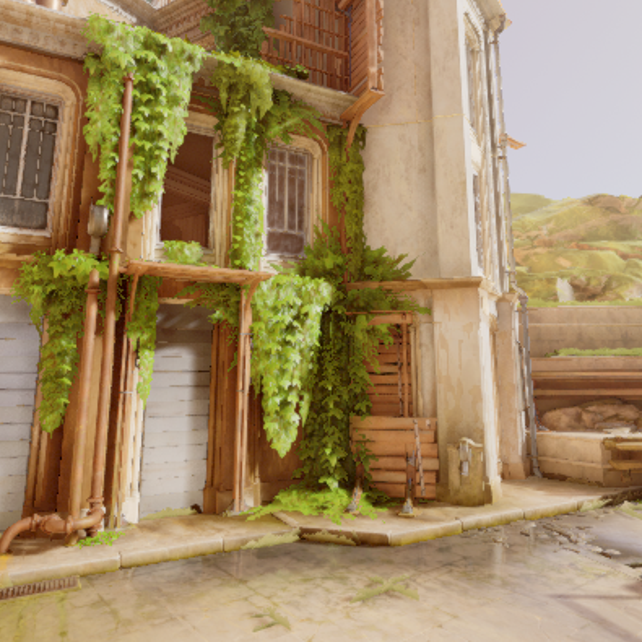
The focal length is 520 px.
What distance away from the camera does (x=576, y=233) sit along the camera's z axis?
87.6 ft

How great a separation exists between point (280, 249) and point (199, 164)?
4.77 metres

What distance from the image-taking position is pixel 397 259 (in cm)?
1164

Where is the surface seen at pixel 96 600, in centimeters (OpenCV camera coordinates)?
(-274, 339, 693)

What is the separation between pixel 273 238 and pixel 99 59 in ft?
30.5

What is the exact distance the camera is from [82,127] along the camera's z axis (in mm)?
9709

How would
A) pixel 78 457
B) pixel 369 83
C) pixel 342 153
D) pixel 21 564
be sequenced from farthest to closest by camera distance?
pixel 342 153 > pixel 369 83 > pixel 78 457 > pixel 21 564

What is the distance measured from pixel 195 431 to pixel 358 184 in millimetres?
6427

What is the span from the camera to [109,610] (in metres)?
6.65

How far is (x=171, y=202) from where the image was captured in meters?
18.0

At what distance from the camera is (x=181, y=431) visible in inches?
406

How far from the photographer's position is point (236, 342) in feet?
34.9

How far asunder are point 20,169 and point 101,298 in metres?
2.94

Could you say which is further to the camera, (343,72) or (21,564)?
(343,72)

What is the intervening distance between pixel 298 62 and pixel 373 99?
2093 millimetres

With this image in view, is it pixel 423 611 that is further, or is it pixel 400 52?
pixel 400 52

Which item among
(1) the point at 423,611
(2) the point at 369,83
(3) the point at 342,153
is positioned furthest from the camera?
(3) the point at 342,153

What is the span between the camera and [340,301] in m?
11.5

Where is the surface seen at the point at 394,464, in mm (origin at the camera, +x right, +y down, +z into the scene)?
(1549, 2904, 11078)

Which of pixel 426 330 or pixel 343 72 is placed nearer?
pixel 426 330

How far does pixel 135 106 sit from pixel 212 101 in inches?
69.0

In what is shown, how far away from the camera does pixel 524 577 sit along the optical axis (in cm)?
728

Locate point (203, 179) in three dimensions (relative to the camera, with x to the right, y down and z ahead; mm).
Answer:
(-3541, -4384, 15715)
